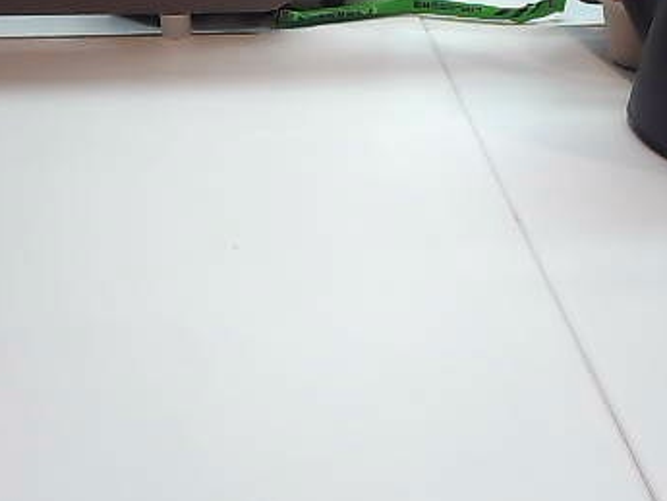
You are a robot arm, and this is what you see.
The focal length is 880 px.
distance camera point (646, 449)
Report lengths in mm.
I'd estimate 317 millimetres.
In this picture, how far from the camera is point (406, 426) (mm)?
The depth is 327 millimetres.
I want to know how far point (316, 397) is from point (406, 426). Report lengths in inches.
Best guess: 1.5 inches.
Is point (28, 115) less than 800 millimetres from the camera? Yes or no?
Yes.
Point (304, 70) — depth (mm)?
It's 621 millimetres away.
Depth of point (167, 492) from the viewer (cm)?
That's 30.2 centimetres.
